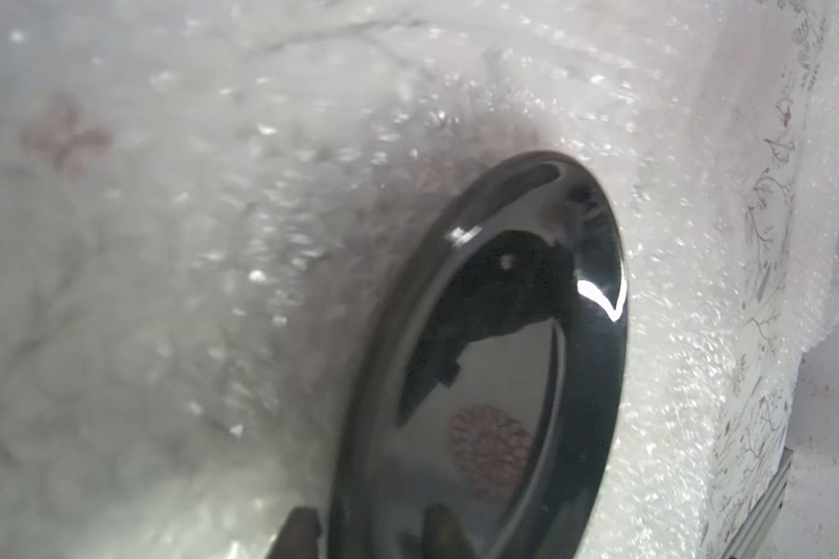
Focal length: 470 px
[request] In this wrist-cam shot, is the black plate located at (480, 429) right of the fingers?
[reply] Yes.
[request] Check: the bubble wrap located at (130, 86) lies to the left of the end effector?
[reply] Yes.
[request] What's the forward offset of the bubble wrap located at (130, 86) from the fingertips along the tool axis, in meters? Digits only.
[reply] 0.02
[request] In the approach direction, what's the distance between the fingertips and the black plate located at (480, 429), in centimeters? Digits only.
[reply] 4
